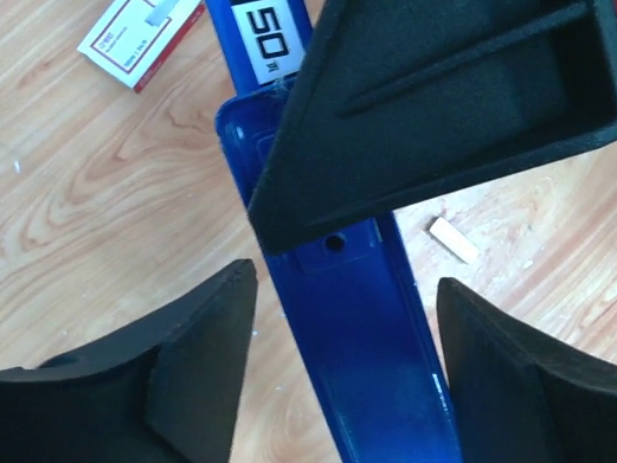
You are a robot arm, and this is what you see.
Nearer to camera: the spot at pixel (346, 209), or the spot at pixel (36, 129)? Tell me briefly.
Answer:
Going with the spot at pixel (346, 209).
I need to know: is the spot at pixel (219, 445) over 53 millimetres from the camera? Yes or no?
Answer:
yes
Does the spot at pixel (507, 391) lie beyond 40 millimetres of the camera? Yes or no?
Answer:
yes
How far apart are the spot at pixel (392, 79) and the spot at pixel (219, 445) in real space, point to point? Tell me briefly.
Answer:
They're about 96 millimetres apart.
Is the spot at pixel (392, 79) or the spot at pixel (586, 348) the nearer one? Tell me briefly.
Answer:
The spot at pixel (392, 79), I think.
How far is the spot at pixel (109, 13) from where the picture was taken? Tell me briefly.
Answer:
Close to 278 millimetres.
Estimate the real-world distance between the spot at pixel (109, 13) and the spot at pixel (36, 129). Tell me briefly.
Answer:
About 82 millimetres apart.
